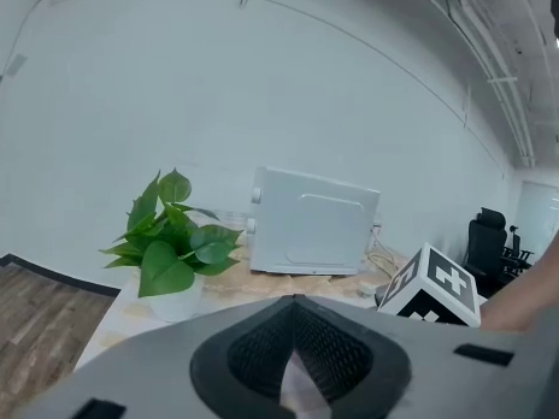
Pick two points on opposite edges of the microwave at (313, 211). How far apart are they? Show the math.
True size ≈ 23.9 cm
Endpoints: (305, 274), (318, 177)
Size in pixels = sqrt((318 - 305)^2 + (274 - 177)^2) = 98 px
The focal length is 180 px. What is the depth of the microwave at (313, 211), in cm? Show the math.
Depth = focal length * true size / size in pixels = 180 * 23.9 / 98 = 43.9 cm
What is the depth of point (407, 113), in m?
1.286
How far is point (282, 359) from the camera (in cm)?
8.6
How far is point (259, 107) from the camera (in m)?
0.959
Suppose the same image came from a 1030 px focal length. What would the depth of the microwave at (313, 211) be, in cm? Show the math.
Depth = focal length * true size / size in pixels = 1030 * 23.9 / 98 = 251.2 cm
